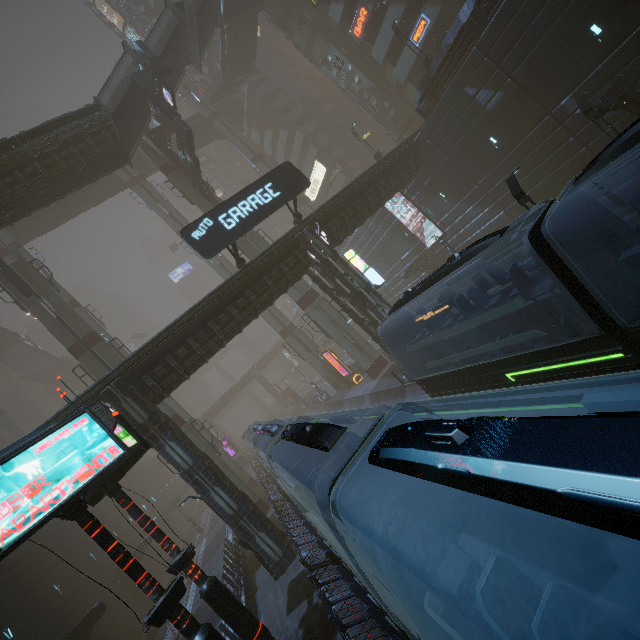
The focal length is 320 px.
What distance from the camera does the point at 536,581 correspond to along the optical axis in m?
3.43

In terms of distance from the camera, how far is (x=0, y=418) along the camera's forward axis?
4344cm

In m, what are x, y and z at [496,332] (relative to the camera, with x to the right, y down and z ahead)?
(6.56, 0.46, 11.89)

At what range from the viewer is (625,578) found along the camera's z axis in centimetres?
289

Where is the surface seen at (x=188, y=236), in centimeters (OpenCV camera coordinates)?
(-642, -408, 1562)

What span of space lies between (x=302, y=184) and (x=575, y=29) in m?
15.6

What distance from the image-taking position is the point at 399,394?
2264 cm

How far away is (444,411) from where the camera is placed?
1648cm

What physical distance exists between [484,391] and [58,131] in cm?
3102

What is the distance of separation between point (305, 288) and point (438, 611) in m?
27.2

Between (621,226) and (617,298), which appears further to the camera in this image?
(621,226)

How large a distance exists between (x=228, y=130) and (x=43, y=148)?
29.4 m

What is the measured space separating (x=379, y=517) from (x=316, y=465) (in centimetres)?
838

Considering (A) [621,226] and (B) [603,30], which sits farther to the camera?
(B) [603,30]

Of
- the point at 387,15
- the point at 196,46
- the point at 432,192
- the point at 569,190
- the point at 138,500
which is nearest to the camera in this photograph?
the point at 569,190

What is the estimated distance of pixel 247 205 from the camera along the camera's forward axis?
17000 mm

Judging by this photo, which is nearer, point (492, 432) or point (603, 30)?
point (492, 432)

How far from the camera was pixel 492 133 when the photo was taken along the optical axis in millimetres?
21562

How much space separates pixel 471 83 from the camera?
66.6 ft

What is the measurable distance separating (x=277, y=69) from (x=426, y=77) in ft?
130

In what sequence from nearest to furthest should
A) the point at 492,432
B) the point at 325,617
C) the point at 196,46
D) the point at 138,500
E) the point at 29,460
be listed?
the point at 492,432 < the point at 29,460 < the point at 325,617 < the point at 196,46 < the point at 138,500

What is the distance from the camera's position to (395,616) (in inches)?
344

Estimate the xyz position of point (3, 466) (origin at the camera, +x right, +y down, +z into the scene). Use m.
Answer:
(-6.23, 2.88, 6.30)
